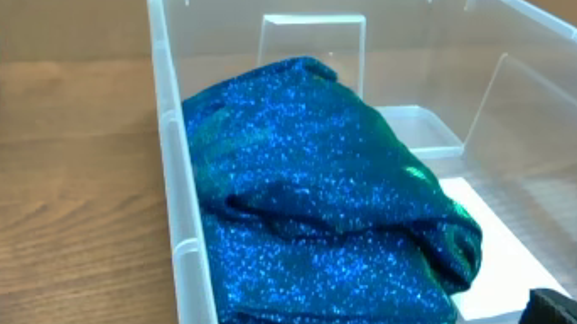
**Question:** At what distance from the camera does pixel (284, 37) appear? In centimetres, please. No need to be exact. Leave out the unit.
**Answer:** 45

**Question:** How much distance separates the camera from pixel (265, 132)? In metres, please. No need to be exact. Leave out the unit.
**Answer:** 0.33

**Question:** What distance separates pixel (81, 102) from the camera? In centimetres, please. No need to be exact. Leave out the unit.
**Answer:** 50

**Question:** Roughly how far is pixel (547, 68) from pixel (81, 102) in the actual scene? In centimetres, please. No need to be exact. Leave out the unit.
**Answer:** 39

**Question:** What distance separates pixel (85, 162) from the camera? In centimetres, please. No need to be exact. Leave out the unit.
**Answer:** 42

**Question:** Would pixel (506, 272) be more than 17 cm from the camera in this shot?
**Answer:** Yes.

